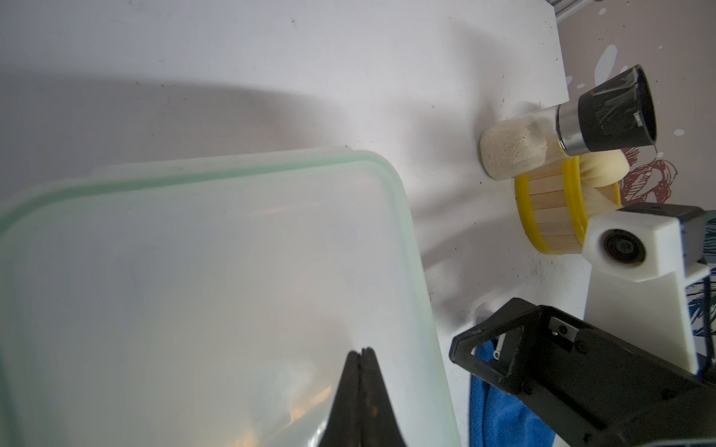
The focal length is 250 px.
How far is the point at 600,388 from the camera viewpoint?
14.6cm

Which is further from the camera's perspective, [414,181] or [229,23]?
[414,181]

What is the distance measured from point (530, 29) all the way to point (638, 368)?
488 millimetres

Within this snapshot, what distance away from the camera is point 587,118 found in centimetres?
21.9

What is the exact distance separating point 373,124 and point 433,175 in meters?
0.08

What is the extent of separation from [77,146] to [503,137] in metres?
0.33

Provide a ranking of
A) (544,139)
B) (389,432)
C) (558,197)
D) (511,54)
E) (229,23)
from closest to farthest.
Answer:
(389,432)
(229,23)
(544,139)
(558,197)
(511,54)

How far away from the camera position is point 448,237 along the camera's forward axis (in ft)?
0.82

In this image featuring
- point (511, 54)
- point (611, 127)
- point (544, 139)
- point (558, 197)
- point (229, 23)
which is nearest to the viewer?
point (229, 23)

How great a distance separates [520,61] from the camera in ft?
1.26

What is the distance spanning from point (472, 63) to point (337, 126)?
8.88 inches

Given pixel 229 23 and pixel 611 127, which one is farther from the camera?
pixel 611 127

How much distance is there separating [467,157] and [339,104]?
0.17 meters

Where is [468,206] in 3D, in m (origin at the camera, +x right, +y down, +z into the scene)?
(0.125, -0.013, 0.274)

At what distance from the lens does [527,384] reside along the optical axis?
177 mm

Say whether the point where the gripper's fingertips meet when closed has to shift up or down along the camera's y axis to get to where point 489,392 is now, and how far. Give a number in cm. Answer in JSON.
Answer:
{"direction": "down", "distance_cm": 10.9}

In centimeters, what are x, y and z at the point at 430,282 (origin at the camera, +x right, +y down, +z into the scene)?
(6.9, 5.5, 23.1)

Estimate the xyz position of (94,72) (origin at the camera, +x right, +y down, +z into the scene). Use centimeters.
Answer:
(-12.6, -6.7, 12.1)

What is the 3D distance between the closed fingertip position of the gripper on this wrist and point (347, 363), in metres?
0.01

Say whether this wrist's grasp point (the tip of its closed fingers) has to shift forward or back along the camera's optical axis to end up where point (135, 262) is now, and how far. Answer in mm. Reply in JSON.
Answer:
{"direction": "forward", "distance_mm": 25}

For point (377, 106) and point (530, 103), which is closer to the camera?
point (377, 106)

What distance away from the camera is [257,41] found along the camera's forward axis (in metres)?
0.17

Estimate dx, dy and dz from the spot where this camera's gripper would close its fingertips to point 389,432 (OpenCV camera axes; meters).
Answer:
(0.008, -0.002, -0.035)

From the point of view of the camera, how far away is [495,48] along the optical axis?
0.34m

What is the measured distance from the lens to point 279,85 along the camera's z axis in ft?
0.56

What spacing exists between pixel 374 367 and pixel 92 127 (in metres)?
0.16

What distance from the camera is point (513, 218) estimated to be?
32.5cm
